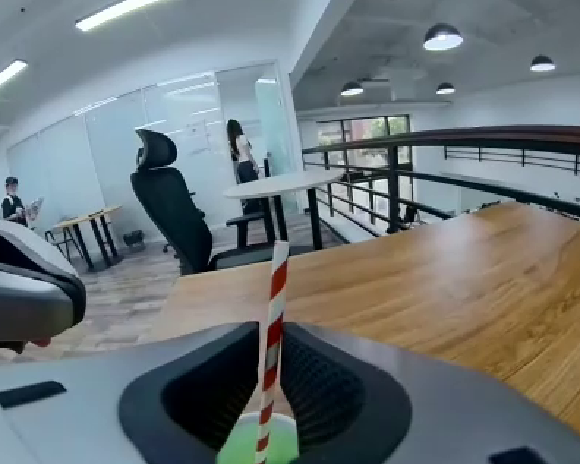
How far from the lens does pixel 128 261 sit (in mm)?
2705

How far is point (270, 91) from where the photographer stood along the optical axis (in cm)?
302.9

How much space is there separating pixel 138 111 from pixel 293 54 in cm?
245.4

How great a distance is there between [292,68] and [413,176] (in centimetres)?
253.8

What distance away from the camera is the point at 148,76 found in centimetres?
249.2

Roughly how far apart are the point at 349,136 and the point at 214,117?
14.584 ft

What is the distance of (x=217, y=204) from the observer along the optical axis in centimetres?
336.0

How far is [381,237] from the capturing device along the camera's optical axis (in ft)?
1.63

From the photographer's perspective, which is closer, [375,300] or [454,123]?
[375,300]

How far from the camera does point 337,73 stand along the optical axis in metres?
4.87

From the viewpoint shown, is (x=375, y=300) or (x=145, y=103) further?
(x=145, y=103)

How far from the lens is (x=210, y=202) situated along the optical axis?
3.33m

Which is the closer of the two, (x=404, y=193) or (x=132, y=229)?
(x=132, y=229)

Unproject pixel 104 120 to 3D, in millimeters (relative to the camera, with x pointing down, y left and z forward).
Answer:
(-1753, 2922, 2585)

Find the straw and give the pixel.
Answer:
(271,321)

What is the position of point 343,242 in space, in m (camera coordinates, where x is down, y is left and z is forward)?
(0.107, -0.552, 2.275)

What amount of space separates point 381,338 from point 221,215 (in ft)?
11.22

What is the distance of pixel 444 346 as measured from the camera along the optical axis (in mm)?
216
